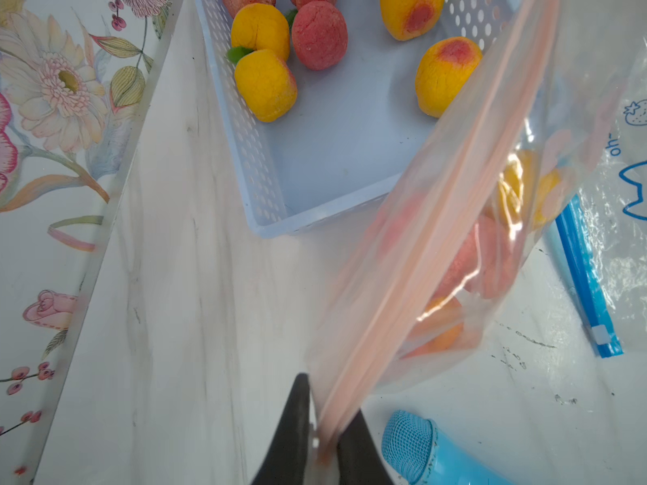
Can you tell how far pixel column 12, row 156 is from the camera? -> Approx. 11.5 inches.
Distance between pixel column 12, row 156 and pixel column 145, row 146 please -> Approx. 5.1 inches.
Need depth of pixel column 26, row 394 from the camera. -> Approx. 13.9 inches.
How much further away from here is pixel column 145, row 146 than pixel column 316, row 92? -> Approx. 2.5 inches.
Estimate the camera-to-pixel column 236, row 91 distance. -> Approx. 11.1 inches.
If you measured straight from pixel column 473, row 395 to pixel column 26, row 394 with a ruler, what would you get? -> Approx. 21.0 inches.
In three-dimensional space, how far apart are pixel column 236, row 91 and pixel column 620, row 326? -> Approx. 15.9 inches.
